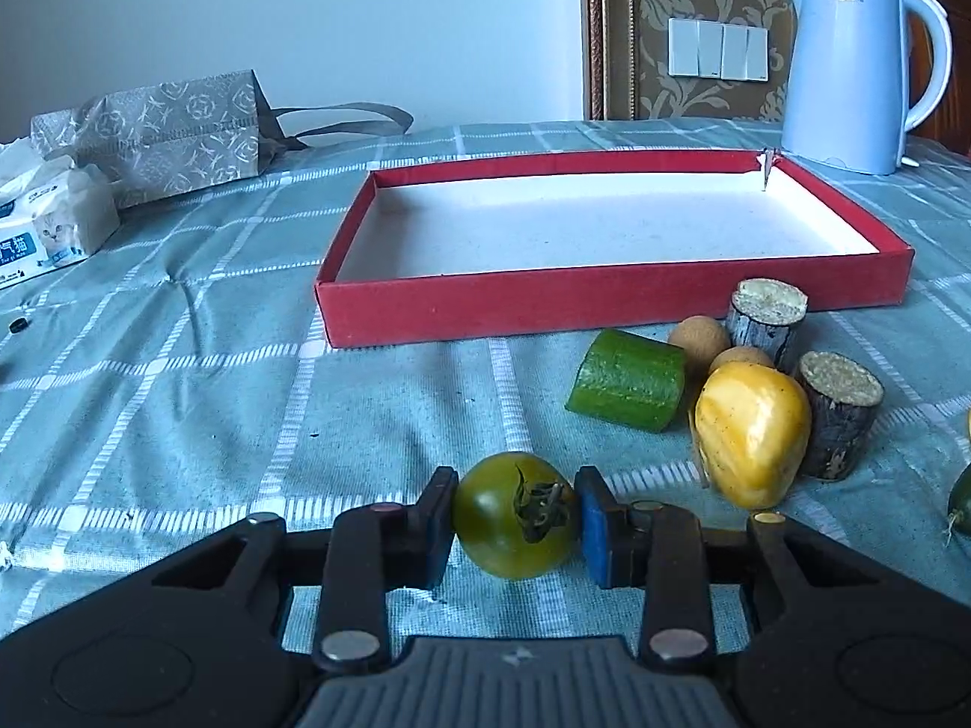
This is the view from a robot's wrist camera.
(1) Is the pale blue kettle lost if only the left half of the frame is kept?
Solution: yes
(2) If you packed items into a bag while scanning the picture left to right, would the pale blue kettle go in after the green tomato near (515,518)?
Solution: yes
(3) If they were matching objects, which would take up fewer pixels in this wrist-camera shot, the green tomato near (515,518) or the tissue pack?
Solution: the tissue pack
(4) If a vertical line is drawn on the image halfway between the tissue pack and the green tomato near (515,518), is the tissue pack to its right or left?
Solution: left
